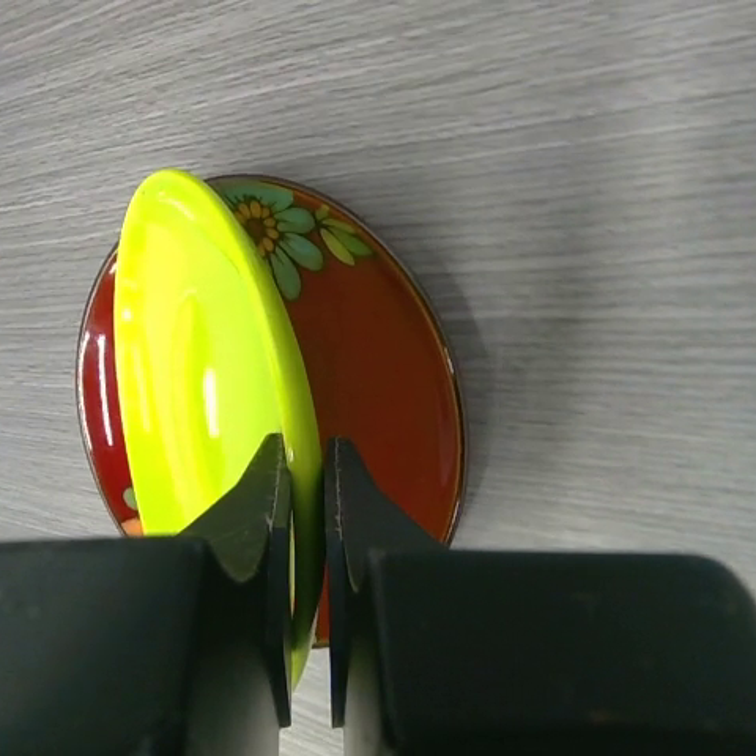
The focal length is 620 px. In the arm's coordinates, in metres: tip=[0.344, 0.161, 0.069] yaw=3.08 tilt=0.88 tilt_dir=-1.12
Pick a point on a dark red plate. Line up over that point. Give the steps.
Dark red plate: pixel (394, 378)
Spot straight below the gripper: (326, 446)
Offset right in the picture ≈ 0.012 m
Offset up in the picture ≈ 0.017 m
Picture right, in the arm's axes = (cos(yaw), sin(yaw)) = (cos(3.08), sin(3.08)) = (-0.998, 0.062)
Picture up, in the arm's axes = (-sin(yaw), cos(yaw)) = (-0.062, -0.998)
Move = offset right × picture right + offset up × picture up = 0.012 × (-0.998, 0.062) + 0.017 × (-0.062, -0.998) = (-0.013, -0.016) m
Target = tip + move = (0.344, 0.161) + (-0.013, -0.016) = (0.331, 0.145) m
Length of the move = √((-0.013)² + (-0.016)²) = 0.021 m
Lined up before moving (within 0.02 m)? 0.021 ≥ 0.02, so no
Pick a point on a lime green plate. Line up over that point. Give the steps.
Lime green plate: pixel (197, 363)
Spot straight below the gripper: (326, 446)
Offset right in the picture ≈ -0.057 m
Offset up in the picture ≈ 0.016 m
Picture right, in the arm's axes = (cos(yaw), sin(yaw)) = (cos(3.08), sin(3.08)) = (-0.998, 0.062)
Picture up, in the arm's axes = (-sin(yaw), cos(yaw)) = (-0.062, -0.998)
Move = offset right × picture right + offset up × picture up = -0.057 × (-0.998, 0.062) + 0.016 × (-0.062, -0.998) = (0.056, -0.020) m
Target = tip + move = (0.344, 0.161) + (0.056, -0.020) = (0.400, 0.141) m
Length of the move = √(0.056² + (-0.020)²) = 0.059 m
Lined up before moving (within 0.02 m)? 0.059 ≥ 0.02, so no
